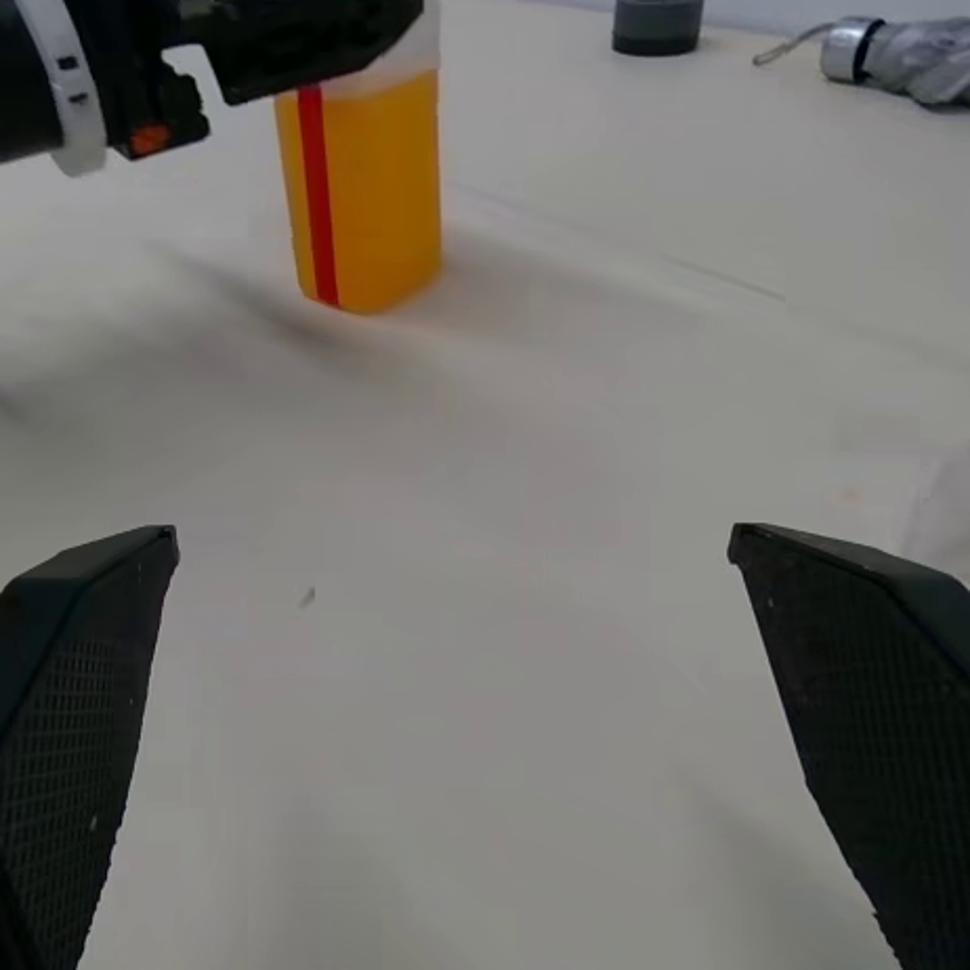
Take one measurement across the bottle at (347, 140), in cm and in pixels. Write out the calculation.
Physical size ~ 6.1 cm
Edge pixels: (280, 141), (438, 140)
Size in the image = sqrt((438 - 280)**2 + (141 - 140)**2) = 158 px
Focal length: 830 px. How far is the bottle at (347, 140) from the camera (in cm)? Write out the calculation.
Depth = focal length * physical size / size in the image = 830 * 6.1 / 158 = 32.0 cm
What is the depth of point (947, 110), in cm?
46.9
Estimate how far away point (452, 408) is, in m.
0.279
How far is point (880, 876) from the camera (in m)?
0.073
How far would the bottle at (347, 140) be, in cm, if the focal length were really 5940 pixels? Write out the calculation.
Depth = focal length * physical size / size in the image = 5940 * 6.1 / 158 = 229.3 cm
